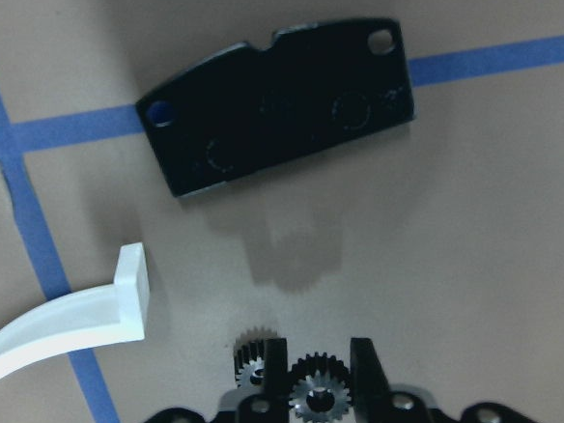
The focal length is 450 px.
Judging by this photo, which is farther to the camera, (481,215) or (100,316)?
(481,215)

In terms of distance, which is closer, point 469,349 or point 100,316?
point 100,316

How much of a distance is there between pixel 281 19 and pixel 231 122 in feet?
0.124

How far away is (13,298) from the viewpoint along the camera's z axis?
0.167 m

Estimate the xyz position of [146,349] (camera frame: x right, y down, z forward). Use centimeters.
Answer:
(-5.6, 5.6, 18.5)

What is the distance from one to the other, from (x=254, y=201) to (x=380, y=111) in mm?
56

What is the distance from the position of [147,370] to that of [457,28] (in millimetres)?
179

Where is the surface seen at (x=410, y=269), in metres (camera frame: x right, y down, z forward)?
(0.055, 0.025, 0.191)

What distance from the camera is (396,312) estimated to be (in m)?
0.198

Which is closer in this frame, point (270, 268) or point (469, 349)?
point (270, 268)

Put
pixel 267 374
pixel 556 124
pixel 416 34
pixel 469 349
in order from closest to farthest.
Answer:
pixel 267 374 → pixel 416 34 → pixel 556 124 → pixel 469 349

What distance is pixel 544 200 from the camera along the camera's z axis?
18.8 centimetres

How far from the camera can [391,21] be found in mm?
142

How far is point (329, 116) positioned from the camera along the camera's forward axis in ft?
0.488

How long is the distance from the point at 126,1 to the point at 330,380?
0.452 ft

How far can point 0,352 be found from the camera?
156 mm

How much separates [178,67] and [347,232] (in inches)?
3.48

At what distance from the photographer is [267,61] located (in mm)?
140

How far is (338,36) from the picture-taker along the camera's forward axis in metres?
0.140

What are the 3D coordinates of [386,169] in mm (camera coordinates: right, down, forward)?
(40, -16, 172)

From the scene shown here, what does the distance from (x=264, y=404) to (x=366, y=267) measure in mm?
87

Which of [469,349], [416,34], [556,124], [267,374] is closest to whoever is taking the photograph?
[267,374]

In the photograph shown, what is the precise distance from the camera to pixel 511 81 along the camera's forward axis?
6.55 inches
